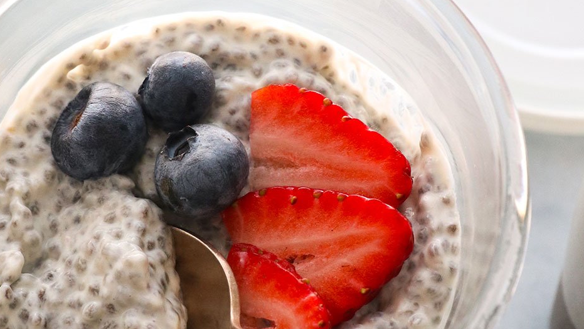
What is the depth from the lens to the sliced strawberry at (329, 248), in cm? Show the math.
Edges: (250, 191), (374, 295)
Actual span parallel to the image plane ≈ 2.7 cm
Apparent span = √((374 - 250)² + (295 - 191)²) = 162 px
Focal length ≈ 2110 px
Distance from the camera = focal length · actual span / apparent span = 2110 · 2.7 / 162 = 35.2 cm
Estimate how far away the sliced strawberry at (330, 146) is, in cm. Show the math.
Edges: (249, 144), (409, 163)
Actual span parallel to the image plane ≈ 2.7 cm
Apparent span = √((409 - 249)² + (163 - 144)²) = 161 px
Distance from the camera = focal length · actual span / apparent span = 2110 · 2.7 / 161 = 35.4 cm
